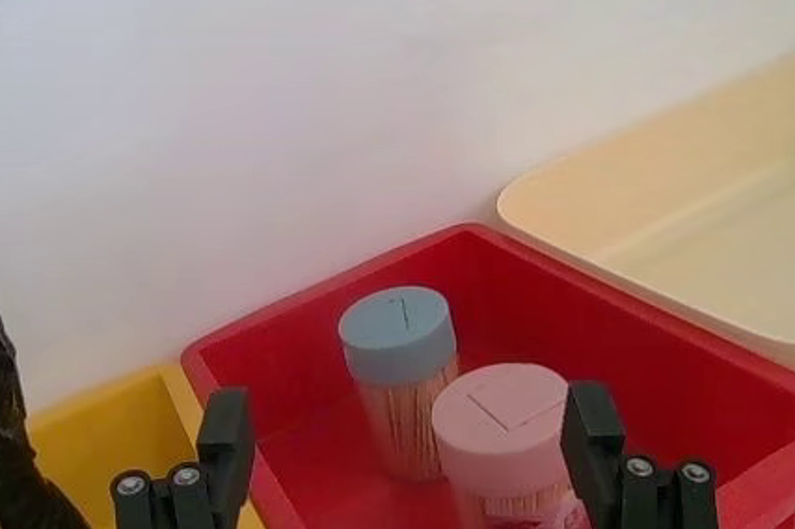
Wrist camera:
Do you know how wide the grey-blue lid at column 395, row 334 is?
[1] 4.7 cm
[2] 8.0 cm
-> 1
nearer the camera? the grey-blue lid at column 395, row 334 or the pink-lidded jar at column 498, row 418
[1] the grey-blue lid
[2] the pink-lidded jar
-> 2
